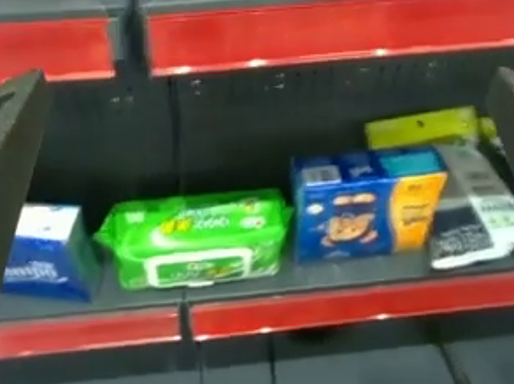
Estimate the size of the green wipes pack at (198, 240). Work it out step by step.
Actual size ≈ 19.9 cm
Opposite edges: (106, 247), (288, 234)
Size in pixels = √((288 − 106)² + (247 − 234)²) = 182 px
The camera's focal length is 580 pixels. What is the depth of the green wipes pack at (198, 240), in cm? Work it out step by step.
Distance from the camera = focal length × actual size ÷ size in pixels = 580 × 19.9 ÷ 182 = 63.4 cm
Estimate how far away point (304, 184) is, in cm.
60.7
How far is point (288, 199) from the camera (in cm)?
82.4
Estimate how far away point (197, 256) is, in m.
0.625
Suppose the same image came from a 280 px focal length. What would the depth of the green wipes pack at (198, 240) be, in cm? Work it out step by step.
Distance from the camera = focal length × actual size ÷ size in pixels = 280 × 19.9 ÷ 182 = 30.6 cm
